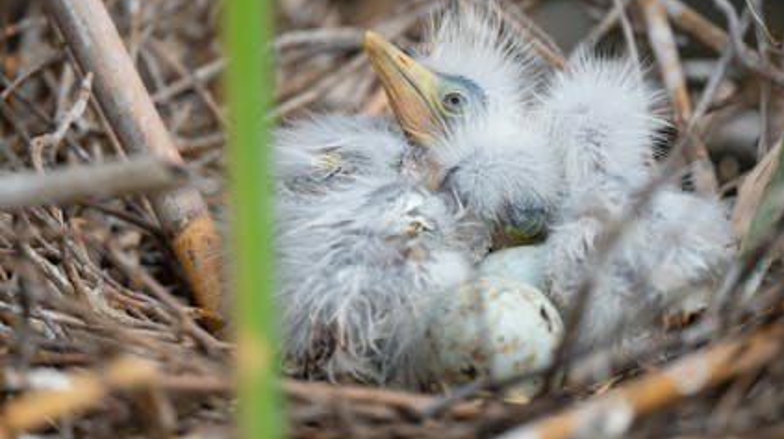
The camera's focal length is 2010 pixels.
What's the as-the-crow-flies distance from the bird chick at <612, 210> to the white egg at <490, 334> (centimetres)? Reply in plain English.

I'd say 7.1 cm.

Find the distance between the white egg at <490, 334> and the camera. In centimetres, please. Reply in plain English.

It's roughly 53.8 cm from the lens.

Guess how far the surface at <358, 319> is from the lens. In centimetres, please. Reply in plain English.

I'd say 56.4 cm.

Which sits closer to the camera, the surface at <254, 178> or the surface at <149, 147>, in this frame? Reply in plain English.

The surface at <254, 178> is the nearer one.

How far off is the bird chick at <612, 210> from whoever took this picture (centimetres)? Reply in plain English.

About 58.9 cm.

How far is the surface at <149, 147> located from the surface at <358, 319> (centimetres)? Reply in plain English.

Estimated: 9.7 cm.

